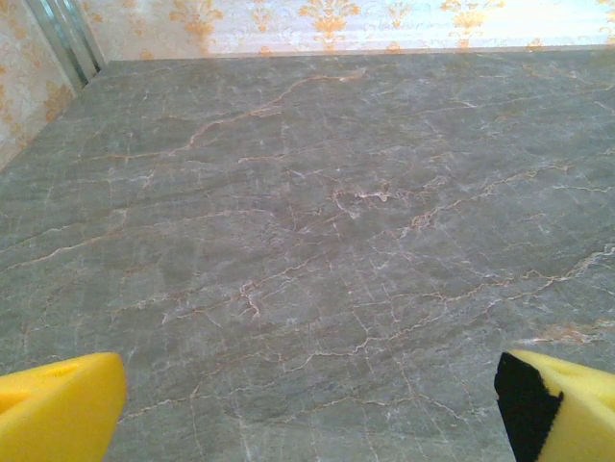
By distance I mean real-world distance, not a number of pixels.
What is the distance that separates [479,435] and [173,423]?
12.8cm

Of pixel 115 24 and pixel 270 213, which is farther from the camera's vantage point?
pixel 115 24

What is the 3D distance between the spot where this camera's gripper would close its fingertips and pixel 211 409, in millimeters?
94

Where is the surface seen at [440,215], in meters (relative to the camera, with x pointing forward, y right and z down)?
(0.233, 0.085, -0.010)

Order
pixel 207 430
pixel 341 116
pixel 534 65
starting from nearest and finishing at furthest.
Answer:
pixel 207 430
pixel 341 116
pixel 534 65

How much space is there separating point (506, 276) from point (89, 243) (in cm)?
24.8

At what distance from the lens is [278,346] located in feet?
0.602

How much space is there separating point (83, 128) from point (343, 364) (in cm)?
30.7

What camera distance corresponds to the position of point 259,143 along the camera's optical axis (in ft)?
0.979

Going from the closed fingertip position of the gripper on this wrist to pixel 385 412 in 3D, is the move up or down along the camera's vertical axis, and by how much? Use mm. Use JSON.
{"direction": "down", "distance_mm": 42}

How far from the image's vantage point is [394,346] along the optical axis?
17.9cm

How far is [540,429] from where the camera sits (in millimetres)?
81

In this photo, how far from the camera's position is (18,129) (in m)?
0.373

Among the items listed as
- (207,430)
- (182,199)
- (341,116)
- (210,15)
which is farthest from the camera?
(210,15)

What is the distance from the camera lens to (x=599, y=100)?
307 mm

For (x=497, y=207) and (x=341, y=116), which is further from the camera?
(x=341, y=116)

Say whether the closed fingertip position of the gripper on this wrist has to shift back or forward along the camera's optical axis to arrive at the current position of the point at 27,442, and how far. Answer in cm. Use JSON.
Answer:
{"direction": "back", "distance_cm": 3.3}

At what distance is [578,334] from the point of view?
17.7 cm

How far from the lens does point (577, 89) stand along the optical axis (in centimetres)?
32.0

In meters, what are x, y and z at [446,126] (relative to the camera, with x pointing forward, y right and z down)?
(0.296, 0.113, -0.083)

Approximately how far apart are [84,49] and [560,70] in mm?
498

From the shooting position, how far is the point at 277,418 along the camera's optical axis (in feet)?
0.529

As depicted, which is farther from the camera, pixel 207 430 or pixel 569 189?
pixel 569 189

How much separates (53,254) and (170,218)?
0.074 m

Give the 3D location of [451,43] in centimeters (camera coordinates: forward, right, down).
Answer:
(39.5, 15.6, -19.8)

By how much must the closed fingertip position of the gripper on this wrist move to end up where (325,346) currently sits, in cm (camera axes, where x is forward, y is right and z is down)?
(8.8, 1.0, 2.0)

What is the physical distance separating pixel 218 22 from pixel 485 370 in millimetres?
414
